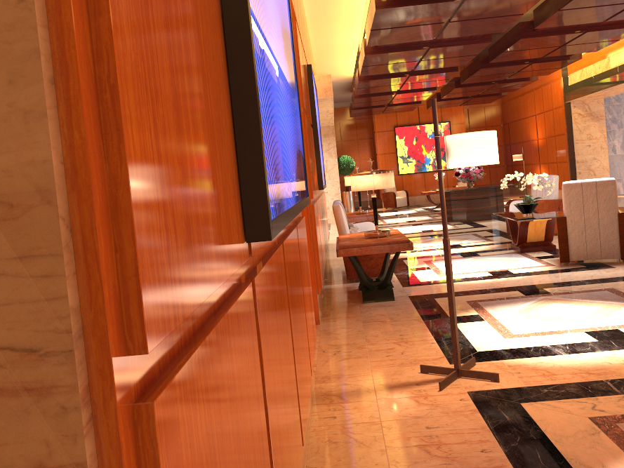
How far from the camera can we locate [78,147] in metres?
0.59

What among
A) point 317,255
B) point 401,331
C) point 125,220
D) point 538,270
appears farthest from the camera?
point 538,270

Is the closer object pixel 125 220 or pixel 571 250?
pixel 125 220

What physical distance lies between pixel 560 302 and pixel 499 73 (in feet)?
32.7

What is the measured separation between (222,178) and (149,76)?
422mm

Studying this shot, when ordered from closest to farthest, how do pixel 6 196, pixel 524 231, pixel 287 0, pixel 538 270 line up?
pixel 6 196, pixel 287 0, pixel 538 270, pixel 524 231

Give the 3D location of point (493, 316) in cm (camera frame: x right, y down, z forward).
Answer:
(148, 67, 510)

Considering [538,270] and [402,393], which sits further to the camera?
[538,270]

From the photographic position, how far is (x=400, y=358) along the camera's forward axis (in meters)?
4.23

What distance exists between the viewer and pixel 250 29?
4.32ft

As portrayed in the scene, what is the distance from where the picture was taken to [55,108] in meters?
0.58

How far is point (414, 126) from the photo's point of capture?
72.0ft

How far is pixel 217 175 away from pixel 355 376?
305 centimetres

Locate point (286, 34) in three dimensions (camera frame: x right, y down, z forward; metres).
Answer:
(-0.11, -0.89, 2.72)

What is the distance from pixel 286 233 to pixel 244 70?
1.36 meters

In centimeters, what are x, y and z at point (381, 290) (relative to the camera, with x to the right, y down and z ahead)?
(69, 57, 623)

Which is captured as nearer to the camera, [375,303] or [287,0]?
[287,0]

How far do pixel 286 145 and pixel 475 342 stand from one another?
2834 millimetres

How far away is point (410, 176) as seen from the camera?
2217 cm

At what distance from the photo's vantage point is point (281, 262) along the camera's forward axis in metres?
2.12

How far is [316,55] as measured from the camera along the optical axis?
14.5 meters

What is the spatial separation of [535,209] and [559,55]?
476cm

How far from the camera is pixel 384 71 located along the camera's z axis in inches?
487
